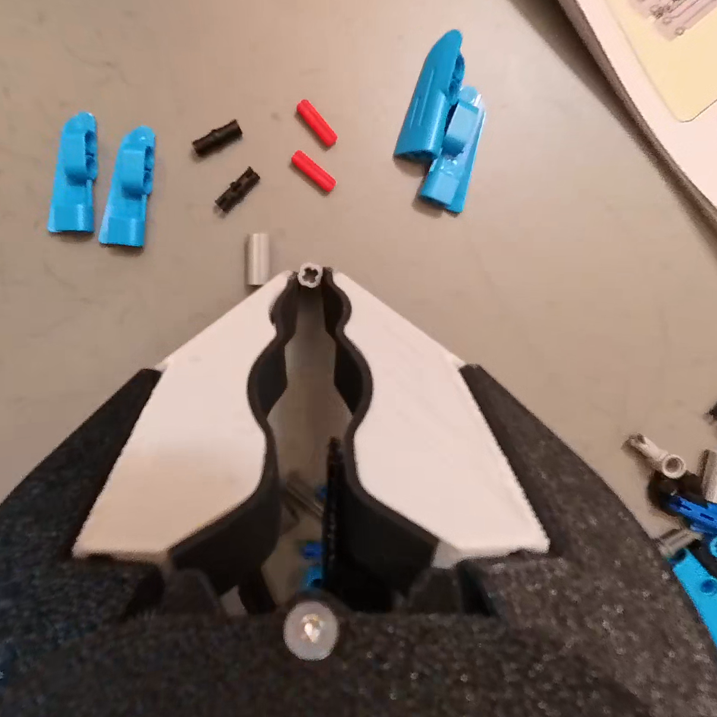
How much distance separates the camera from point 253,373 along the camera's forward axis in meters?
0.093

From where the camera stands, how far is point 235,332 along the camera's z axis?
102mm

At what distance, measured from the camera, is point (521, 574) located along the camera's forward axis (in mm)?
65

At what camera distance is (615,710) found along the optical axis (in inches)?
1.99

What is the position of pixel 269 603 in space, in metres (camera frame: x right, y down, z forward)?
(-0.031, 0.081, 0.164)

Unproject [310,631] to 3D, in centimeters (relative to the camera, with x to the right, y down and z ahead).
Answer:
(-0.6, 3.0, 5.4)

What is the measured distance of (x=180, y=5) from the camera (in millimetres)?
139

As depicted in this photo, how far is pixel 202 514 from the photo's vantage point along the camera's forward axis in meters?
0.068

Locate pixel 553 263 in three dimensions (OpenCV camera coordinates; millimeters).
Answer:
(63, -32, 161)

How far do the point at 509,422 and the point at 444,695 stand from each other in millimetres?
46

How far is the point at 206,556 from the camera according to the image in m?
0.067

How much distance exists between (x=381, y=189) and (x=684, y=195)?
0.324 feet

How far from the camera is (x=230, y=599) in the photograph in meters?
0.163

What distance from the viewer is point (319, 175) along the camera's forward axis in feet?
0.481
